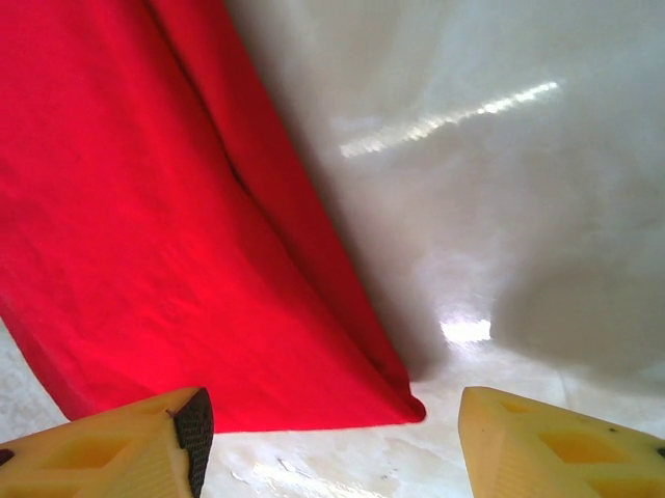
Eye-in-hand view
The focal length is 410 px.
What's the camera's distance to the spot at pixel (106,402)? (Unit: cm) 20.4 cm
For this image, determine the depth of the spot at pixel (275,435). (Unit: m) 0.174 m
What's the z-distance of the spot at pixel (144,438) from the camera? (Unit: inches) 2.7 in
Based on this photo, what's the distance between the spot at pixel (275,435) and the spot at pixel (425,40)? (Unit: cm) 15.8 cm
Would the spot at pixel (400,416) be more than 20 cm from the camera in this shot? nope
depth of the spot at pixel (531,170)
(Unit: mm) 79 mm
